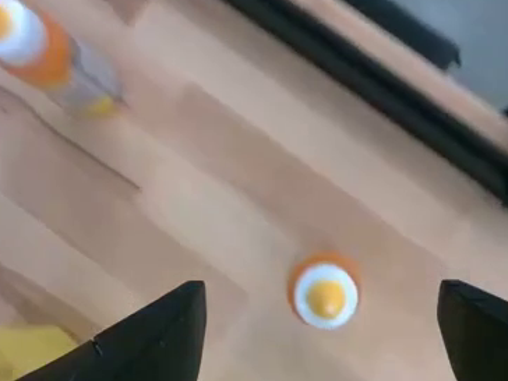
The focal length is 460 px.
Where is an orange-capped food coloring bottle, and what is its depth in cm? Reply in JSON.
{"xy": [17, 34], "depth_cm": 19.7}
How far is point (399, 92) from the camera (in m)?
0.273
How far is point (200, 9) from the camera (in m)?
0.291
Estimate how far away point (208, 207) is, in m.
0.290
